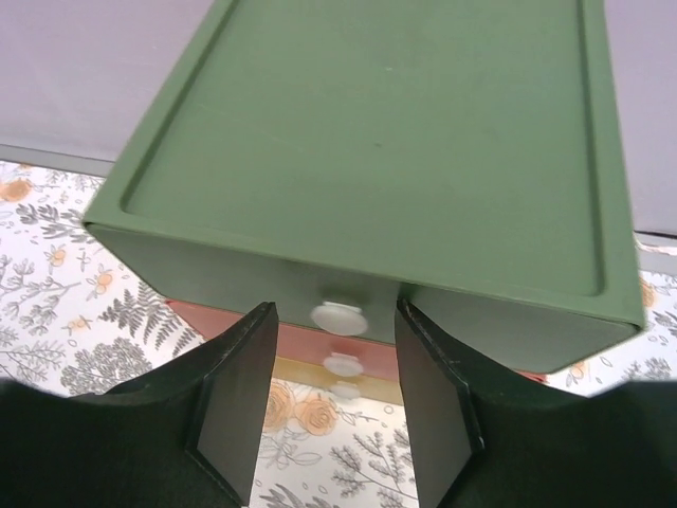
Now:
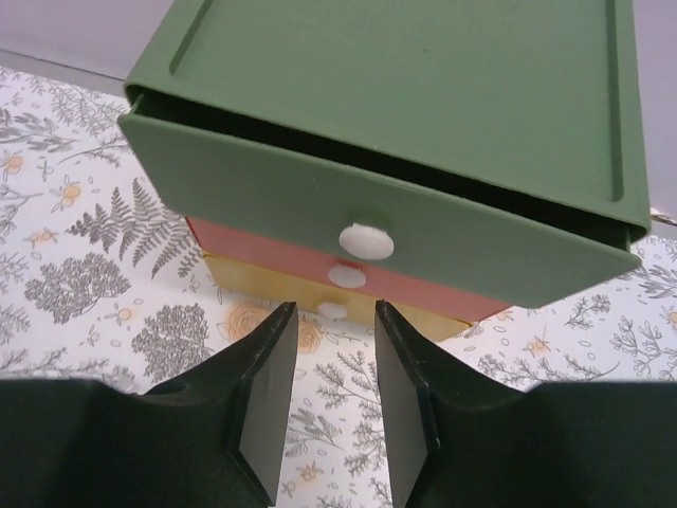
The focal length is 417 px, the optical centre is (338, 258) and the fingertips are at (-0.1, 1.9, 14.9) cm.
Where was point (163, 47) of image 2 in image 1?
[114, 185]
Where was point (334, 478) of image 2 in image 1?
out of view
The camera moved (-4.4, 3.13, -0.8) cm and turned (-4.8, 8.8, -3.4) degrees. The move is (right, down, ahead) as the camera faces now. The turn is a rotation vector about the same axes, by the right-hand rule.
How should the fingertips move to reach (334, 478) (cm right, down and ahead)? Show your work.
Same point in image 1: out of view, so can't triangulate
Depth ≈ 29.8 cm
Right of the camera ≈ -0.3 cm
Down from the camera ≈ 15.9 cm
Offset = (right, down, depth) − fingertips = (-0.3, 15.9, 29.8) − (-0.1, 1.9, 14.9) = (-0.2, 14.0, 14.9) cm
Between the fingers? no
